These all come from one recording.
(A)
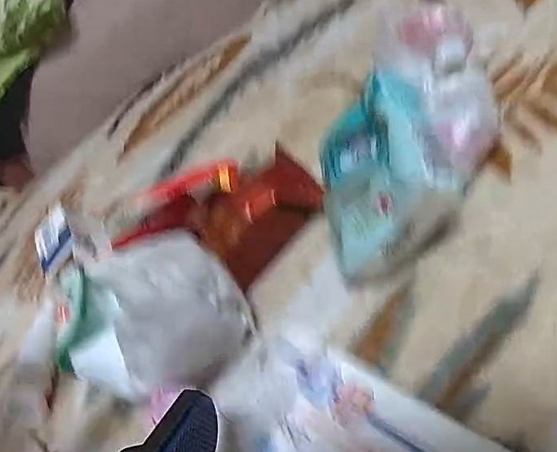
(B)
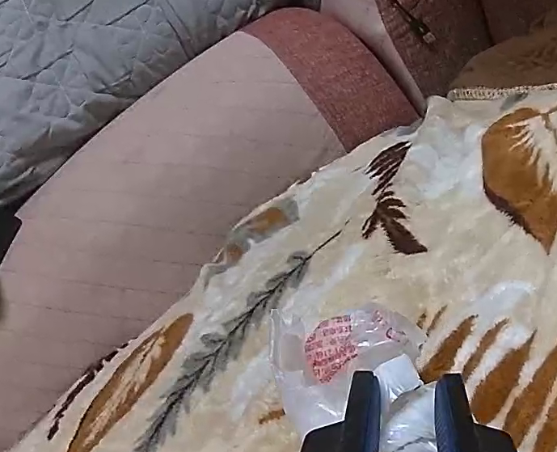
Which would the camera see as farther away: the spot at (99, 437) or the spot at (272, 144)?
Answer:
the spot at (272, 144)
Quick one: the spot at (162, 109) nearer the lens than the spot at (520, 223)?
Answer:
no
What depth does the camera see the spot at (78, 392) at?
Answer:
45.0 centimetres
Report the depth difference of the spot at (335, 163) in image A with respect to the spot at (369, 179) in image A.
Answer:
2.6 centimetres
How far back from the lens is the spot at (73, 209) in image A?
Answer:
43.9 centimetres
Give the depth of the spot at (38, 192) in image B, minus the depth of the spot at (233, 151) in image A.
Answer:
27.5 centimetres
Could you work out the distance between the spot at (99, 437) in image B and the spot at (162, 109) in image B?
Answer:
37.4 centimetres
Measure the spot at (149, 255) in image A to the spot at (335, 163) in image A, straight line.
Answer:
8.4 centimetres
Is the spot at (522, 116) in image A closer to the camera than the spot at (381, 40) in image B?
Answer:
yes
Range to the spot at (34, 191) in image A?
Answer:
59.9 centimetres
